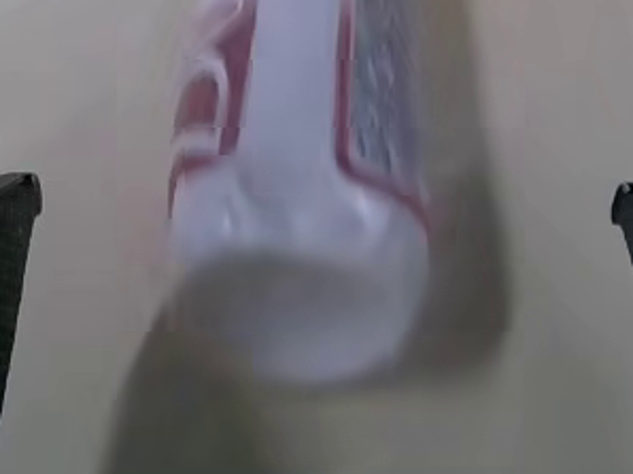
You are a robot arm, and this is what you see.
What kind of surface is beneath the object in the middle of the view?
It is a plain, smooth, pale beige surface with shadows cast on it.
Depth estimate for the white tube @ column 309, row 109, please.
The white tube @ column 309, row 109 sits about 11.0 centimetres away.
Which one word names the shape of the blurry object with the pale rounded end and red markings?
Cylinder
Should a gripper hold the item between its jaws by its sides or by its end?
Sides
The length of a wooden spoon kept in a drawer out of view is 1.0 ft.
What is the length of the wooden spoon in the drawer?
1.0 ft
